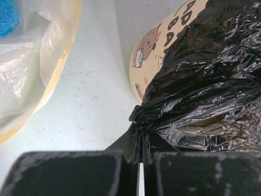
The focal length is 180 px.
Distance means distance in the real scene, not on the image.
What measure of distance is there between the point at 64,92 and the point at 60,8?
139mm

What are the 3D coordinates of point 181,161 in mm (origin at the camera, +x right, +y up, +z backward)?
(10, -12, -32)

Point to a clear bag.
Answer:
[7, 82]

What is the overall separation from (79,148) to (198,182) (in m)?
0.343

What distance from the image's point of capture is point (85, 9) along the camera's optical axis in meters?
0.342

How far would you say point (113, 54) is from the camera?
366 millimetres

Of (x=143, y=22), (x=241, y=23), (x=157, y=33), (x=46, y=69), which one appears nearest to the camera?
(x=241, y=23)

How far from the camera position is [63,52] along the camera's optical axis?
27.6 centimetres

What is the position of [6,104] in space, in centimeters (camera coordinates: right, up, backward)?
(-19.0, -1.0, -28.3)

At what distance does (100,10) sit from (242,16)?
0.299m

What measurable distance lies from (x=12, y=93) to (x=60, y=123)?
3.53 inches

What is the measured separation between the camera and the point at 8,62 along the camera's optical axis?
0.257 m

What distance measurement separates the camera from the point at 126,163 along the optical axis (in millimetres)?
42

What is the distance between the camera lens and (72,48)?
33.5 cm

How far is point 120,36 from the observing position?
371 millimetres

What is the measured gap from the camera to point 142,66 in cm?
28.8

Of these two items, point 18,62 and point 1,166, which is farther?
point 1,166
